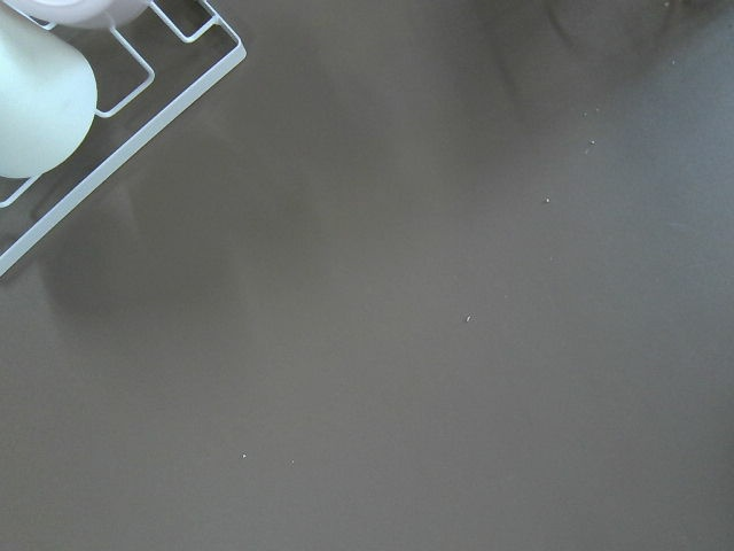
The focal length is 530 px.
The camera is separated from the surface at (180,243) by 13.7 inches.
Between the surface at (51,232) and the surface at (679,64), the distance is 16.9 inches.
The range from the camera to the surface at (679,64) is 13.8 inches.
